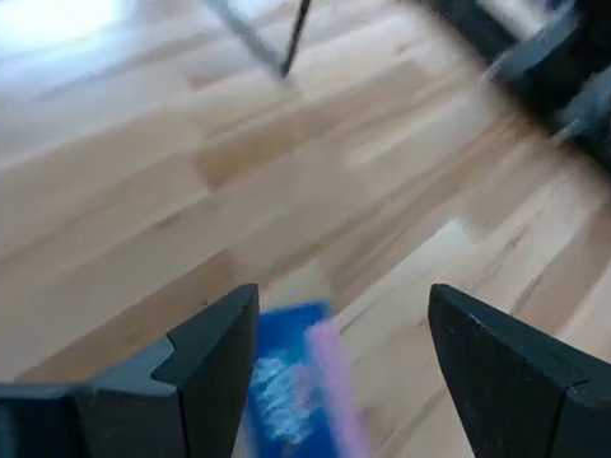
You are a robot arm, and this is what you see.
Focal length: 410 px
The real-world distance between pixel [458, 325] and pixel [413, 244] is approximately 27.0 cm.
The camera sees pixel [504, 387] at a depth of 7.1 cm.
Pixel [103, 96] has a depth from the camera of 33.5 cm.
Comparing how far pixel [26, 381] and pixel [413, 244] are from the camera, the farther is pixel [413, 244].
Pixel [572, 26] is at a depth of 42.5 cm.
